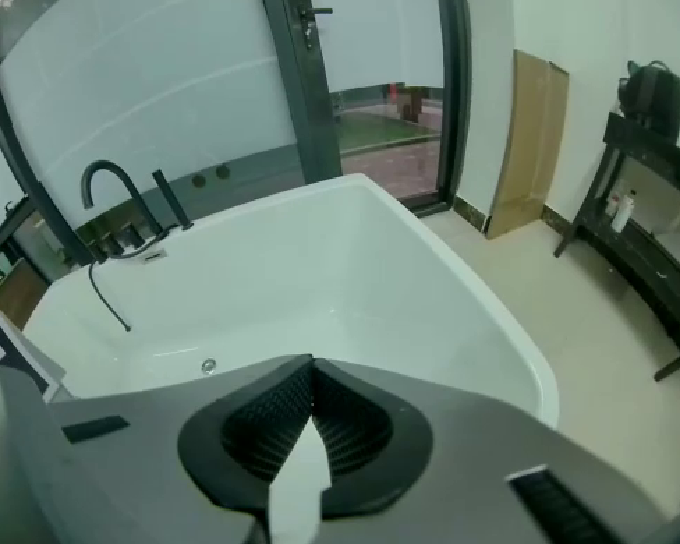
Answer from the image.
[request] Next: depth of the spot at (473, 229) minus depth of the spot at (147, 297). Answer in m. Use a full sentence.
[reply] With the spot at (147, 297) set to zero depth, the spot at (473, 229) sits at 0.619 m.
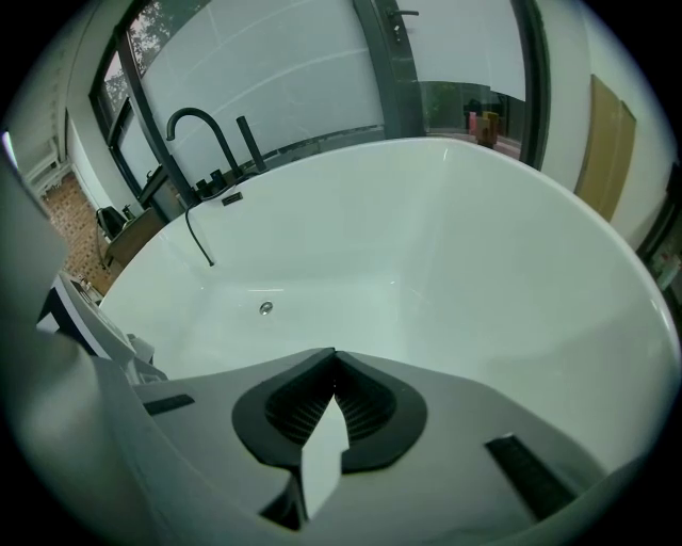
[request] Next: depth of the spot at (204, 269) minus depth of the spot at (415, 210). Answer in m. Use a full sentence.
[reply] With the spot at (415, 210) set to zero depth, the spot at (204, 269) sits at 0.338 m.
